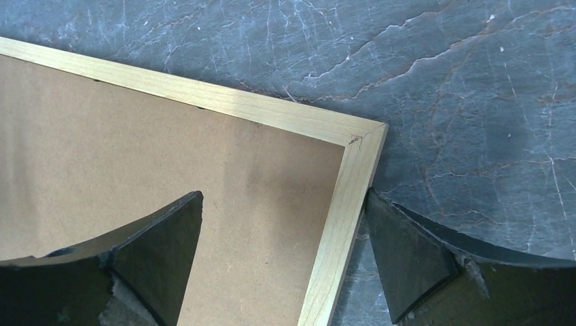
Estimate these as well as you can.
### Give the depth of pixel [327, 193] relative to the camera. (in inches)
6.2 in.

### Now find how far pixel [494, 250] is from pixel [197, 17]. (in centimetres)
20.1 cm.

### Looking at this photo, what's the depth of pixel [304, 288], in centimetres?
16.6 cm.

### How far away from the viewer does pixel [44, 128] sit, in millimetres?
259 mm.

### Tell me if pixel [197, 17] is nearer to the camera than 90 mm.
No.

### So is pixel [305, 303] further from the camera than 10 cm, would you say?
Yes.

